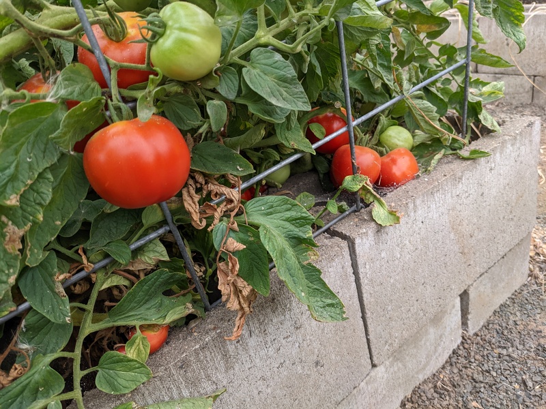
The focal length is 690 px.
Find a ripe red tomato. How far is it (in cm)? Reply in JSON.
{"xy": [138, 161], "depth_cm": 53.6}
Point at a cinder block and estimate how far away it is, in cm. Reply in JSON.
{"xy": [443, 233], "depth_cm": 85.9}
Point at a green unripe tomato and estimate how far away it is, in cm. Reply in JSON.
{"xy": [396, 138], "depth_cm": 87.7}
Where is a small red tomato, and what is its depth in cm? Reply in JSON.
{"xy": [119, 52], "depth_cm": 55.6}
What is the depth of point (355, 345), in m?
0.792
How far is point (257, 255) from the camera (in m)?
0.632
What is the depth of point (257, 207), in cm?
65.7
